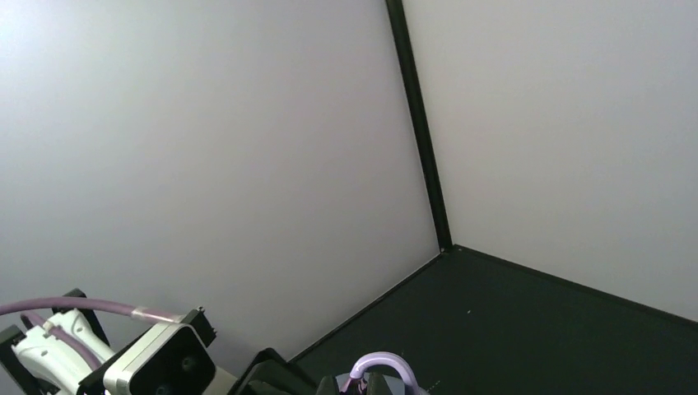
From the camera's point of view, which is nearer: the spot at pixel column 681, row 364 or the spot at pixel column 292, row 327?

That would be the spot at pixel column 681, row 364.

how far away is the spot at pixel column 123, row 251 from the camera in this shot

I'd say 0.624 metres.

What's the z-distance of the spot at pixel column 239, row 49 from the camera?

The depth is 0.681 metres.

